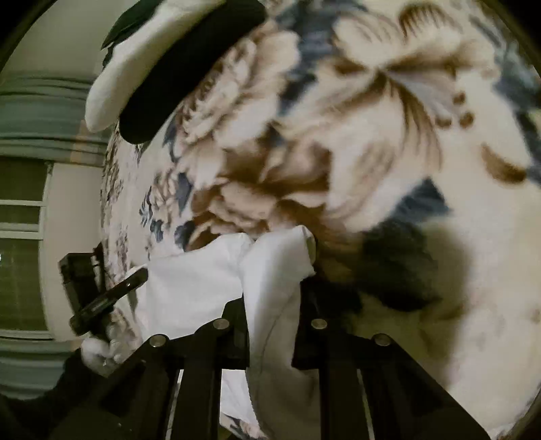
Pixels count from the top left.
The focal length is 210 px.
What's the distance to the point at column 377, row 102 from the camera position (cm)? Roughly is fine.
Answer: about 10cm
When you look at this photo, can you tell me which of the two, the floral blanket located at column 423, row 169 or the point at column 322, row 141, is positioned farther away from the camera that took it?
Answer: the point at column 322, row 141
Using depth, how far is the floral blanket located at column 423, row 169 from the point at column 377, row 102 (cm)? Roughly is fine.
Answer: about 5cm
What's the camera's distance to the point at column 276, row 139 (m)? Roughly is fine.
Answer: about 0.15m
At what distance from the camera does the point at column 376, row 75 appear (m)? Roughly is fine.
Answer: about 0.10m
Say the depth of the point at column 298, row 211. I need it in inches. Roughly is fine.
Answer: about 6in
